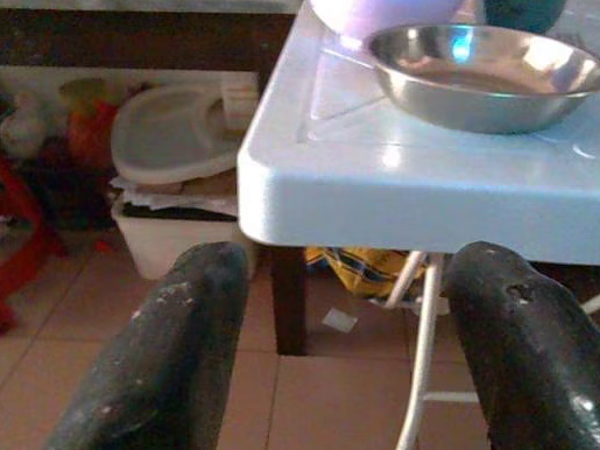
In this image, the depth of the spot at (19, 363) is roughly 1.006 m.
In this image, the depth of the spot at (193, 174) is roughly 1.063 m.
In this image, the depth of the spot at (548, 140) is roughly 0.246 m.
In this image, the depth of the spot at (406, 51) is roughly 0.319 m.
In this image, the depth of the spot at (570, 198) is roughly 0.202 m.
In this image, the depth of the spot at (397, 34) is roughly 0.316 m.
